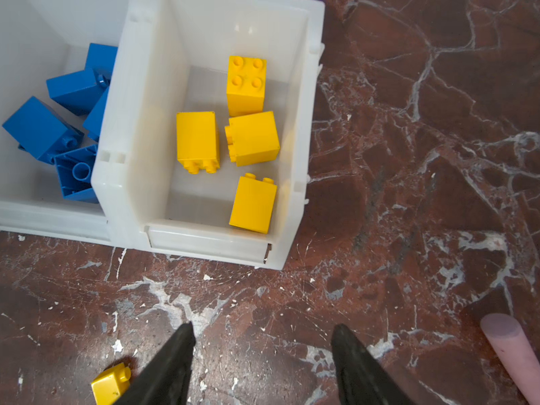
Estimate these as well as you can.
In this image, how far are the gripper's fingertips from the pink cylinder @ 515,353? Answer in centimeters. 24.2 centimeters.
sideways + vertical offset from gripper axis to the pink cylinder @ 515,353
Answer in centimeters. Right by 21.3 centimeters and down by 10.1 centimeters.
